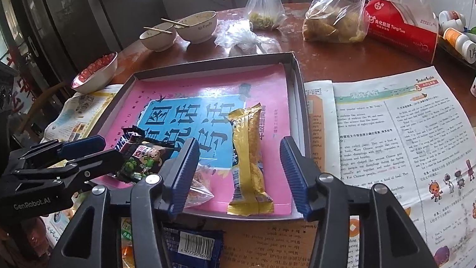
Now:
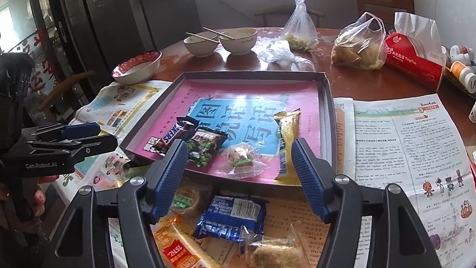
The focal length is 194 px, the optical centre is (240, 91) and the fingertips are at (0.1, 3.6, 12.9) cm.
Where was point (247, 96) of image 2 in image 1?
[201, 91]
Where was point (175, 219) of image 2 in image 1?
[126, 251]
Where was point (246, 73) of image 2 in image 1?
[200, 64]
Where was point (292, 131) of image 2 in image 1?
[247, 138]
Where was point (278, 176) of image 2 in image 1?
[232, 201]
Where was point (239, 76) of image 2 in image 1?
[192, 68]
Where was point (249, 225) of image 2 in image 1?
[200, 265]
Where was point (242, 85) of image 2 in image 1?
[197, 79]
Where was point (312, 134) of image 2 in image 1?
[279, 136]
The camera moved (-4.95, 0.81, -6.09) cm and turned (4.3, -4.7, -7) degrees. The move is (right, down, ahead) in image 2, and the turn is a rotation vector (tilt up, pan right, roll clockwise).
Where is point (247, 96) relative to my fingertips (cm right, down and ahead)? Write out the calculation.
Same point in image 1: (201, 91)
Lens distortion: small
Without the rotation = (201, 91) rotated by (-4.3, 4.7, 7) degrees = (217, 102)
Shift in x = 217 - 247 = -30 px
Pixels from centre = 217 - 240 = -23 px
Depth = (focal length × move right - pixels from centre × move ahead) / shift = (194 × (-4.95) - (-23) × (-6.09)) / (-30) = (-960.3 - 140.07) / (-30) = -1100.37 / (-30) = 36.7 cm
Right of the camera = (x - centre x) × depth / focal length = (247 - 240) × 36.7 / 194 = 1.3 cm
Down from the camera = (y - centre y) × depth / focal length = (96 - 91) × 36.7 / 194 = 0.9 cm
From the fingertips = (right, down, depth) - fingertips = (1.3, 0.9, 36.7) - (0.1, 3.6, 12.9) = (1.2, -2.7, 23.8) cm
Would the fingertips close on that exact spot? no
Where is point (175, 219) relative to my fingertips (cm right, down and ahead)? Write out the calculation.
Same point in image 1: (126, 251)
Lens distortion: too large to triangulate
Estimated depth ≈ 17.4 cm
Right of the camera ≈ -7.3 cm
Down from the camera ≈ 14.3 cm
From the fingertips = (right, down, depth) - fingertips = (-7.3, 14.3, 17.4) - (0.1, 3.6, 12.9) = (-7.4, 10.7, 4.5) cm
Would the fingertips close on that exact spot? no
